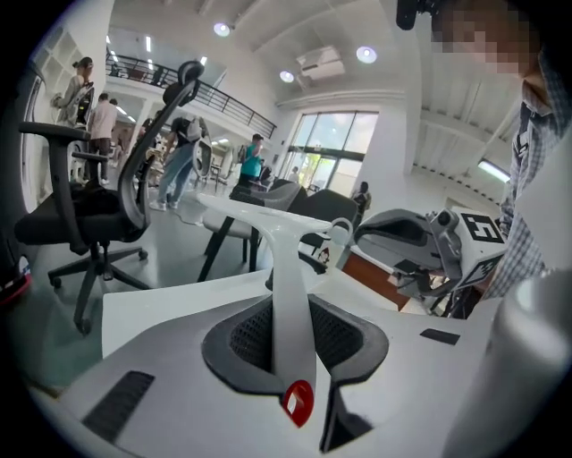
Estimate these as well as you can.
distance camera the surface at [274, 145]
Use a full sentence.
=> Along the camera's viewing axis, the surface at [274, 145] is 5.31 m out.
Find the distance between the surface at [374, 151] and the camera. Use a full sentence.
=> The distance between the camera and the surface at [374, 151] comes out to 2.93 m.
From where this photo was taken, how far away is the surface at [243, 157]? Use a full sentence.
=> Looking through the camera, the surface at [243, 157] is about 2.38 m away.
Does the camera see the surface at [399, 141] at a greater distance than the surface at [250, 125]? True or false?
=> false
